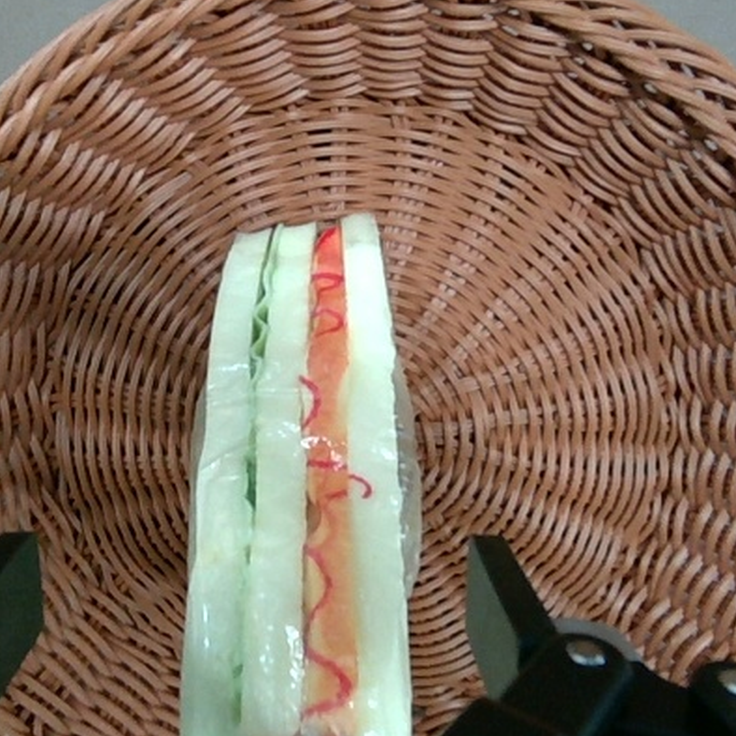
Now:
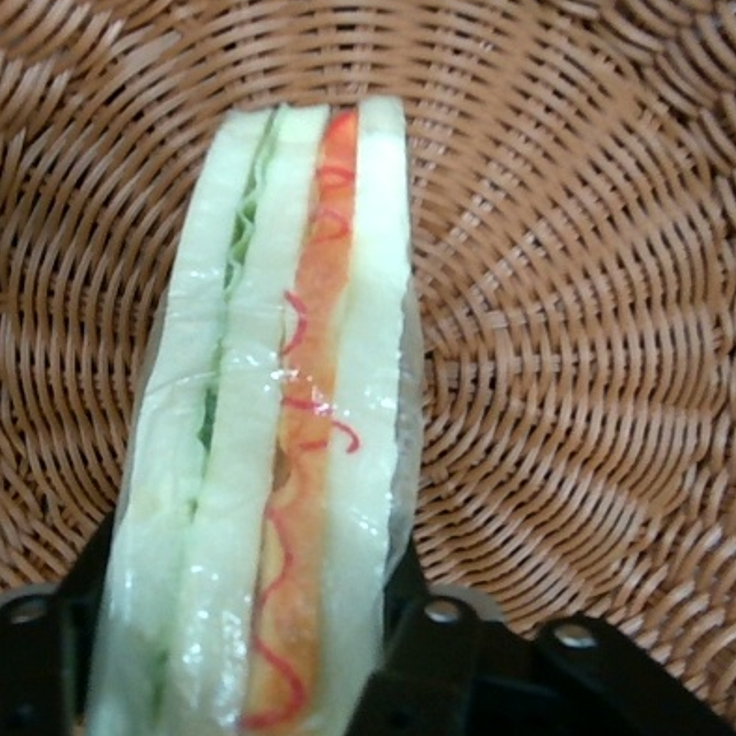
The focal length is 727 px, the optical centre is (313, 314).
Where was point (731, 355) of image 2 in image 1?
[676, 397]
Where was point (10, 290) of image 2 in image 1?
[63, 391]
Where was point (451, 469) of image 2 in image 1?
[446, 515]
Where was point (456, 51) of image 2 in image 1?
[414, 169]
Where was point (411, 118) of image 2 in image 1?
[383, 226]
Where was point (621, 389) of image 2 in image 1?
[583, 434]
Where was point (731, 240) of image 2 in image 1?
[661, 300]
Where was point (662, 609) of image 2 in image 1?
[645, 627]
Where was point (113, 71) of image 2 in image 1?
[138, 208]
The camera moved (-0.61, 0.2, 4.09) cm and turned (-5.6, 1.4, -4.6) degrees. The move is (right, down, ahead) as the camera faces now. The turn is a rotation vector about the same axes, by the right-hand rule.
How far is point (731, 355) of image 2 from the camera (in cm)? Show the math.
Same point in image 1: (676, 397)
Lens distortion: small
With the camera's turn undone = (676, 397) rotated by (5.6, -1.4, 4.6) degrees = (646, 353)
Disparity in x = 646 - 731 = -85 px
Pixels from centre = 646 - 313 = 333 px
Depth = (focal length * move right - pixels from centre * move ahead) / disparity = (727 * (-0.61) - 333 * 4.09) / (-85) = (-443.47 - 1361.97) / (-85) = -1805.44 / (-85) = 21.2 cm
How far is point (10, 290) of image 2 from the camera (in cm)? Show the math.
Same point in image 1: (63, 391)
Lens distortion: small
With the camera's turn undone = (63, 391) rotated by (5.6, -1.4, 4.6) degrees = (42, 299)
Disparity in x = 42 - 10 = 32 px
Pixels from centre = 42 - 313 = -271 px
Depth = (focal length * move right - pixels from centre * move ahead) / disparity = (727 * (-0.61) - (-271) * 4.09) / 32 = (-443.47 - (-1108.39)) / 32 = 664.92 / 32 = 20.8 cm
